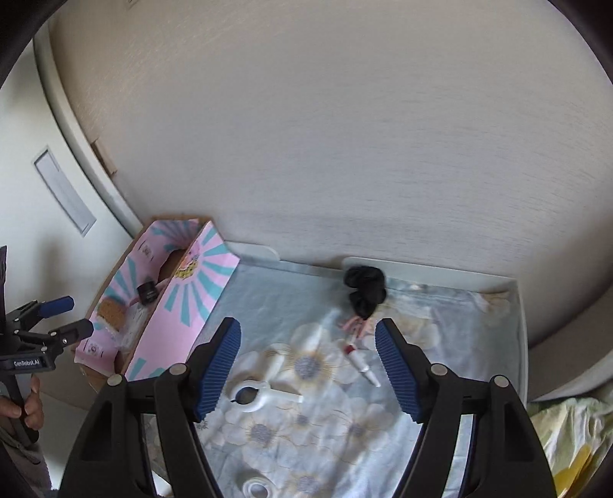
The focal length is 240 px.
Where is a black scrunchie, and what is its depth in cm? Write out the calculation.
Pixel: (367, 279)
Endpoints: (360, 266), (374, 311)
Span in the image = √((374 − 360)² + (311 − 266)²) = 47 px
Real span ≈ 5.6 cm
Distance from the camera = focal length × real span ÷ span in the image = 240 × 5.6 ÷ 47 = 28.6 cm
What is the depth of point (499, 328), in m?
0.219
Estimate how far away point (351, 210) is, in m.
0.247
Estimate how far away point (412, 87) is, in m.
0.129
